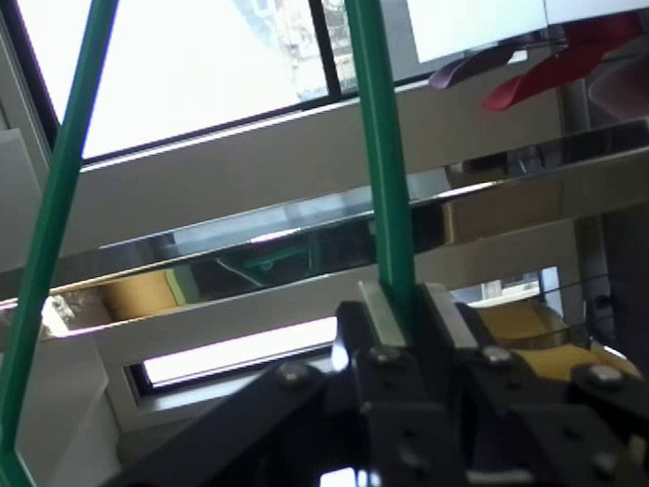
> Looking at this photo, would you say the spot at pixel <569, 90> is nearer to the camera than the spot at pixel <420, 15>? Yes or no?
No
> Judging from the image, how far is the spot at pixel <420, 15> from the spot at pixel <198, 58>?
1.3 metres
> If you measured straight from the spot at pixel <569, 90> to the spot at pixel <634, 297> with a ruler, what would you get?
1.1 metres
> More than 8 metres between the camera and the spot at pixel <164, 207>? Yes or no?
No
> Let me know how far beyond the spot at pixel <230, 237> the spot at pixel <634, 297> sits along the viewing direction.
2.9 metres
> How far is the spot at pixel <419, 137> from where the picture was taken?
3.5 metres
> Between the spot at pixel <419, 137> and the spot at pixel <230, 237>, what's the distance?
3.4 metres
